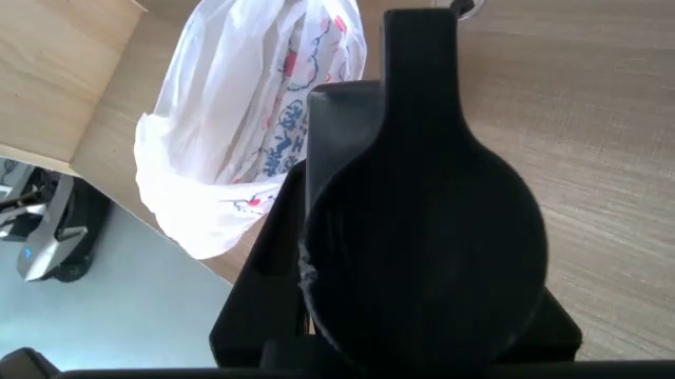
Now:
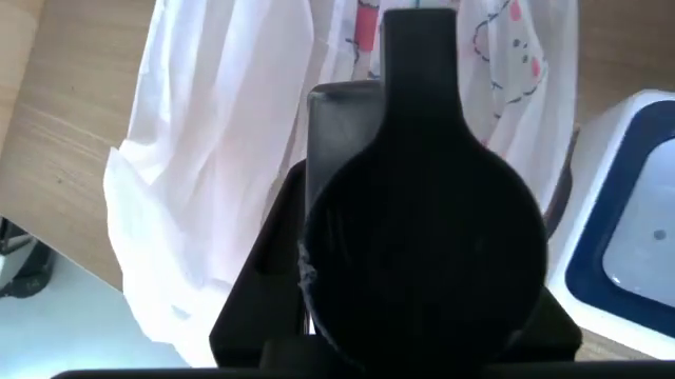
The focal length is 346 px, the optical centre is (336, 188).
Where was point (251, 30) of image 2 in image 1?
[225, 61]
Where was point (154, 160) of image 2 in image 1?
[166, 124]
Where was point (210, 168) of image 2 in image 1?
[196, 135]
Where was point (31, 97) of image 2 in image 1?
[107, 101]
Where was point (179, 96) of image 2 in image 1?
[183, 92]
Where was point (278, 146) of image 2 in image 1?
[235, 125]
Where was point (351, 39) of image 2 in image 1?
[282, 69]
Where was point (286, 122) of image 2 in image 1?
[240, 113]
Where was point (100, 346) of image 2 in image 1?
[118, 332]
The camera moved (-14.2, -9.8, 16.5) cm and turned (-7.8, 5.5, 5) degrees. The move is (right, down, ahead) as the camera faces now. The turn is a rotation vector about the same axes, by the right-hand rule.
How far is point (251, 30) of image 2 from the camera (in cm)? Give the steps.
In image 1: (225, 61)
Lens distortion: small
With the camera's turn undone = (225, 61) rotated by (7.8, -5.5, -5) degrees = (165, 11)
Shift in x = 165 − 251 = -86 px
Pixels from centre = 165 − 336 = -171 px
Depth = (focal length × move right − pixels from centre × move ahead) / shift = (346 × (-14.2) − (-171) × 16.5) / (-86) = (-4913.2 − (-2821.5)) / (-86) = -2091.7 / (-86) = 24.3 cm
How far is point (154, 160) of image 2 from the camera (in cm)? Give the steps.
In image 1: (166, 124)
Lens distortion: small
With the camera's turn undone = (166, 124) rotated by (7.8, -5.5, -5) degrees = (108, 87)
Shift in y = 87 − 160 = -73 px
Pixels from centre = 87 − 188 = -101 px
Depth = (focal length × move down − pixels from centre × move ahead) / shift = (346 × (-9.8) − (-101) × 16.5) / (-73) = (-3390.8 − (-1666.5)) / (-73) = -1724.3 / (-73) = 23.6 cm
